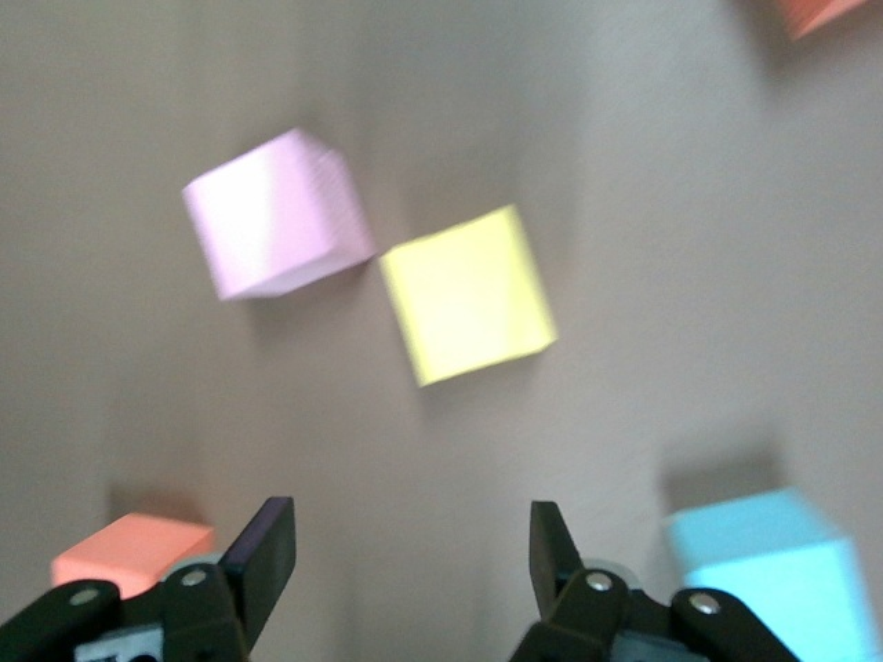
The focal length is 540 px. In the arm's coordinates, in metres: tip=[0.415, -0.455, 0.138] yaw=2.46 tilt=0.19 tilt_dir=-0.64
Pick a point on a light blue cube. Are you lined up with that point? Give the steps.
Light blue cube: at (765, 548)
Where the gripper would land: (476, 421)
Error right in the picture ~ 0.136 m
Error up in the picture ~ -0.040 m
Picture right, in the arm's axes = (cos(yaw), sin(yaw)) = (cos(2.46), sin(2.46)) = (-0.777, 0.630)
Picture up, in the arm's axes = (-sin(yaw), cos(yaw)) = (-0.630, -0.777)
Move = error right * picture right + error up * picture up = 0.136 * (-0.777, 0.630) + (-0.040) * (-0.630, -0.777) = (-0.080, 0.117) m
Goal = tip + move = (0.415, -0.455) + (-0.080, 0.117) = (0.335, -0.338) m
Distance to move = sqrt((-0.080)**2 + 0.117**2) = 0.142 m
Lined up (within 0.02 m)? 0.142 >= 0.02, so no
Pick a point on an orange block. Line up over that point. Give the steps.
Orange block: at (133, 552)
Where the gripper would land: (476, 421)
Error right in the picture ~ -0.201 m
Error up in the picture ~ -0.076 m
Picture right, in the arm's axes = (cos(yaw), sin(yaw)) = (cos(2.46), sin(2.46)) = (-0.777, 0.630)
Picture up, in the arm's axes = (-sin(yaw), cos(yaw)) = (-0.630, -0.777)
Move = error right * picture right + error up * picture up = -0.201 * (-0.777, 0.630) + (-0.076) * (-0.630, -0.777) = (0.204, -0.068) m
Goal = tip + move = (0.415, -0.455) + (0.204, -0.068) = (0.619, -0.523) m
Distance to move = sqrt(0.204**2 + (-0.068)**2) = 0.215 m
Lined up before the move (within 0.02 m)? 0.215 >= 0.02, so no
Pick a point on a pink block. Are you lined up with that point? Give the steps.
Pink block: at (278, 213)
Where the gripper would land: (476, 421)
Error right in the picture ~ -0.085 m
Error up in the picture ~ 0.113 m
Picture right, in the arm's axes = (cos(yaw), sin(yaw)) = (cos(2.46), sin(2.46)) = (-0.777, 0.630)
Picture up, in the arm's axes = (-sin(yaw), cos(yaw)) = (-0.630, -0.777)
Move = error right * picture right + error up * picture up = -0.085 * (-0.777, 0.630) + 0.113 * (-0.630, -0.777) = (-0.005, -0.141) m
Goal = tip + move = (0.415, -0.455) + (-0.005, -0.141) = (0.410, -0.596) m
Distance to move = sqrt((-0.005)**2 + (-0.141)**2) = 0.141 m
Lined up (within 0.02 m)? 0.141 >= 0.02, so no
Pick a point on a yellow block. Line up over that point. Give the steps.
Yellow block: at (464, 288)
Where the gripper would land: (476, 421)
Error right in the picture ~ 0.004 m
Error up in the picture ~ 0.076 m
Picture right, in the arm's axes = (cos(yaw), sin(yaw)) = (cos(2.46), sin(2.46)) = (-0.777, 0.630)
Picture up, in the arm's axes = (-sin(yaw), cos(yaw)) = (-0.630, -0.777)
Move = error right * picture right + error up * picture up = 0.004 * (-0.777, 0.630) + 0.076 * (-0.630, -0.777) = (-0.051, -0.057) m
Goal = tip + move = (0.415, -0.455) + (-0.051, -0.057) = (0.364, -0.512) m
Distance to move = sqrt((-0.051)**2 + (-0.057)**2) = 0.076 m
Lined up before the move (within 0.02 m)? 0.076 >= 0.02, so no
